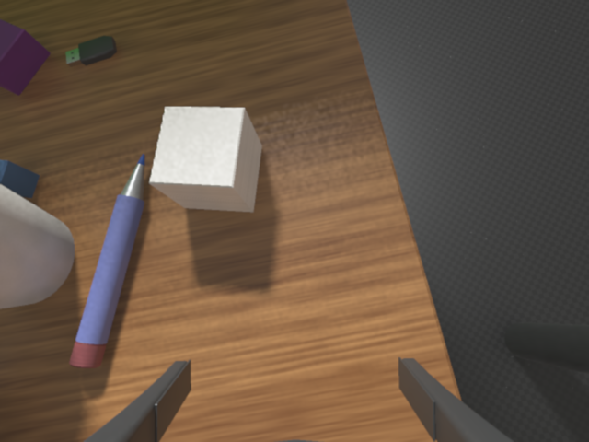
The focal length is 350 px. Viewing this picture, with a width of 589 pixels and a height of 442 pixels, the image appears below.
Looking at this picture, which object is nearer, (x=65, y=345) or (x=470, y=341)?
(x=65, y=345)

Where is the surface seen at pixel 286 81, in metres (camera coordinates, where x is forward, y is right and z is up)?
(0.261, -0.006, 0.103)

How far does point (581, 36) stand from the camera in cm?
111.6

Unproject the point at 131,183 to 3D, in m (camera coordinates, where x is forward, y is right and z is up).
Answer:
(0.239, -0.110, 0.025)

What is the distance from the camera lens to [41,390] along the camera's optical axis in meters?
0.225

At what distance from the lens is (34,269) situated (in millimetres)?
209

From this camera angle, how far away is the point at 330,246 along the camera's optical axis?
0.226m

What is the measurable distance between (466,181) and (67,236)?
41.12 inches

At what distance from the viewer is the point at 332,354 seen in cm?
20.9

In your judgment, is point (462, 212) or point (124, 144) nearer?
point (124, 144)

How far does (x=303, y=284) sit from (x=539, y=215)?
1030 mm

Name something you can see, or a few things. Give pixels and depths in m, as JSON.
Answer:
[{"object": "block", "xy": [17, 179], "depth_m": 0.248}, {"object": "cube", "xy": [207, 158], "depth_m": 0.198}, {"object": "plug", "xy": [92, 52], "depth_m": 0.282}, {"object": "marker", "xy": [109, 273], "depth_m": 0.222}]

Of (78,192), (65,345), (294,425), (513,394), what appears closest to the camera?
(294,425)

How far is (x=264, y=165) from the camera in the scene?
246mm

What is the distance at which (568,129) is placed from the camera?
1045 mm

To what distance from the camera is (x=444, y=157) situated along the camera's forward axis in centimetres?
107.1

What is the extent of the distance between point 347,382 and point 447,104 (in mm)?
1112

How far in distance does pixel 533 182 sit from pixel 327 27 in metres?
0.999
